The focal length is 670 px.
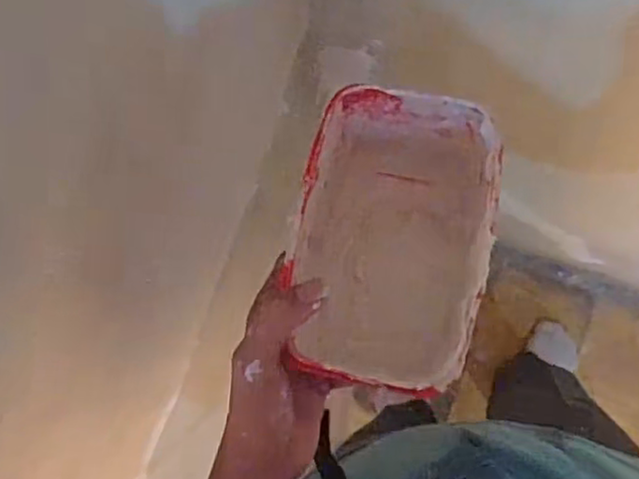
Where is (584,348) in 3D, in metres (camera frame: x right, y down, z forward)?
(0.559, 0.230, 1.402)

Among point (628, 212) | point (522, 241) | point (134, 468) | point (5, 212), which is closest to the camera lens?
point (5, 212)

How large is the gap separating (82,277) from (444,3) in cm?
33.5

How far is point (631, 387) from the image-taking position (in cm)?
139.4

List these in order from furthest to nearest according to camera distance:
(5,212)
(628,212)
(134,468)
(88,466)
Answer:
(628,212) → (134,468) → (88,466) → (5,212)

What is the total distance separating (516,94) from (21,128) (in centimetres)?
46.1

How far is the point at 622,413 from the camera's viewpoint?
1.405m

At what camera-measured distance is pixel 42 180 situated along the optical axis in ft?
1.143

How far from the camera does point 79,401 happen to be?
1.412 ft

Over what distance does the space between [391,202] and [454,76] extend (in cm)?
25.8

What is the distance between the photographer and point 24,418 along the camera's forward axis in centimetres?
37.6

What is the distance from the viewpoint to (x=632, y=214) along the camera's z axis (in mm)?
1083

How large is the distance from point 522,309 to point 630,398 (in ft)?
0.969

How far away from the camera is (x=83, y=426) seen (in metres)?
0.450

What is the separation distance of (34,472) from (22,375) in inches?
3.33

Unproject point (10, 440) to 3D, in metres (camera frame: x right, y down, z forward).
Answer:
(-0.170, 0.111, 0.369)

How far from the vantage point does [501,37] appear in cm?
55.1

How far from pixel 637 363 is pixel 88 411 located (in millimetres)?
1262

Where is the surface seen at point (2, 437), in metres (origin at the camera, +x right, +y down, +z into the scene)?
(-0.170, 0.106, 0.360)

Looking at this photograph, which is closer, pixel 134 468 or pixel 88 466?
pixel 88 466

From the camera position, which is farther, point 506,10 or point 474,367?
point 474,367

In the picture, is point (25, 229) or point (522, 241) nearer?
point (25, 229)

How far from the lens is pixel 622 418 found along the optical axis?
140.2 cm
